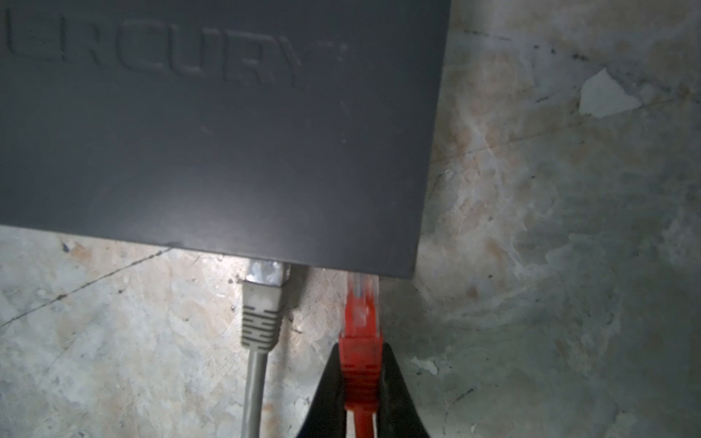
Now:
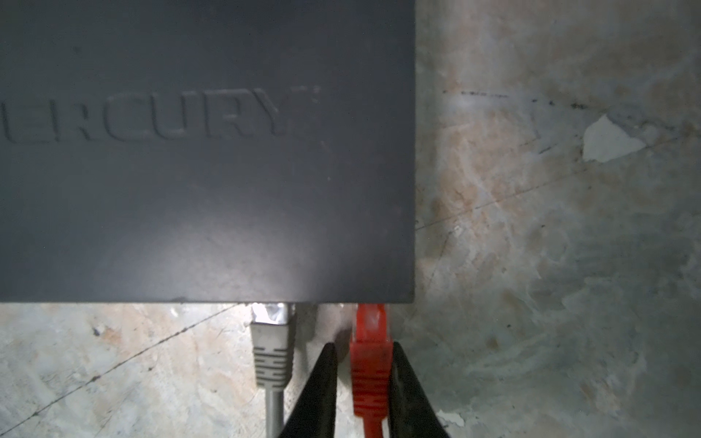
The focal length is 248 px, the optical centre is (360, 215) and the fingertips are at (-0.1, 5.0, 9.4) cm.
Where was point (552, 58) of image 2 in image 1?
[558, 5]
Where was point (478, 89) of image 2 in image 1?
[482, 29]
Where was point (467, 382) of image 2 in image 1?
[444, 330]
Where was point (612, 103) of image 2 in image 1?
[613, 58]
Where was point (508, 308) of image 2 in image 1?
[491, 258]
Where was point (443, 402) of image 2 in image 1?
[418, 349]
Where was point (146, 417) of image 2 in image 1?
[112, 341]
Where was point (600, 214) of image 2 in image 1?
[590, 170]
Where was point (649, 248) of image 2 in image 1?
[634, 209]
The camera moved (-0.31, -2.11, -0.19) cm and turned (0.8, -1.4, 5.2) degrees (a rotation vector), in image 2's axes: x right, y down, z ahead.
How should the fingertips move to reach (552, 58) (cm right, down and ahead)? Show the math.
In image 1: (558, 5)
Lens distortion: small
With the camera's turn undone = (558, 5) rotated by (-0.8, 1.4, -5.2) degrees = (546, -10)
Parallax in y = -10 - 58 = -68 px
Pixels from centre = -10 - 215 = -225 px
Depth = (focal length * move down - pixels from centre * move ahead) / parallax = (248 * (-2.11) - (-225) * (-0.19)) / (-68) = (-523.28 - 42.75) / (-68) = -566.03 / (-68) = 8.3 cm
Right of the camera: about 6.5 cm
Down from the camera: about -4.9 cm
From the fingertips = (right, down, depth) - fingertips = (6.5, -4.9, 8.3) - (-0.1, 5.0, 9.4) = (6.6, -9.9, -1.1) cm
Would closing now pinch that exact spot? no
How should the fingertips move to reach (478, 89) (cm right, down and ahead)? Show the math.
In image 1: (482, 29)
Lens distortion: small
With the camera's turn undone = (482, 29) rotated by (-0.8, 1.4, -5.2) degrees = (471, 22)
Parallax in y = 22 - 89 = -67 px
Pixels from centre = 22 - 215 = -193 px
Depth = (focal length * move down - pixels from centre * move ahead) / parallax = (248 * (-2.11) - (-193) * (-0.19)) / (-67) = (-523.28 - 36.67) / (-67) = -559.95 / (-67) = 8.4 cm
Right of the camera: about 4.0 cm
Down from the camera: about -4.0 cm
From the fingertips = (right, down, depth) - fingertips = (4.0, -4.0, 8.4) - (-0.1, 5.0, 9.4) = (4.1, -9.0, -1.0) cm
Would closing now pinch that exact spot? no
